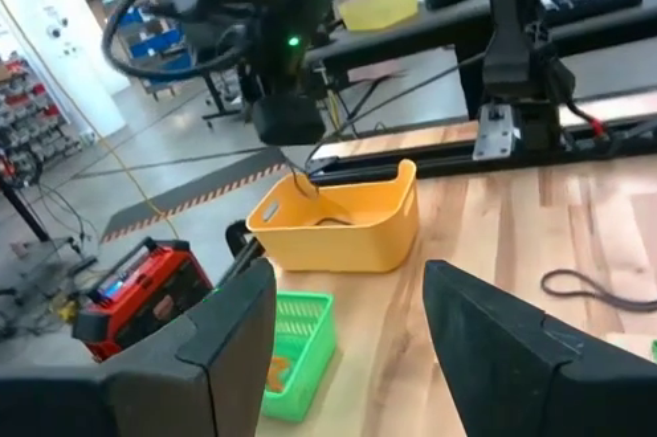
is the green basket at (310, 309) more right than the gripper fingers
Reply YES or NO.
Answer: NO
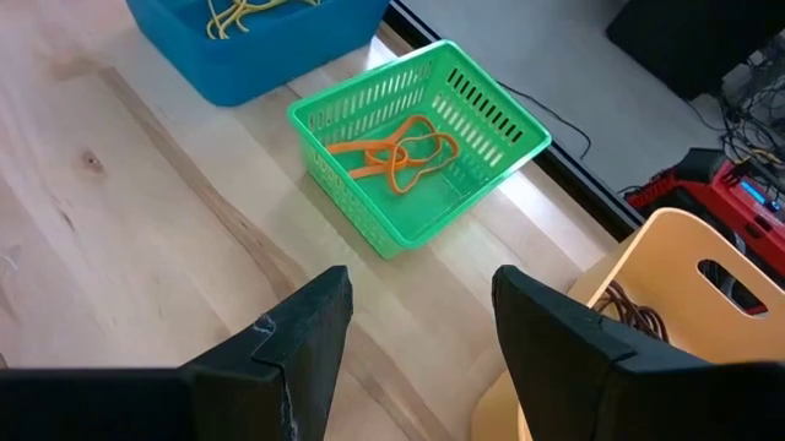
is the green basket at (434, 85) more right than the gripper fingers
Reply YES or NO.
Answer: YES
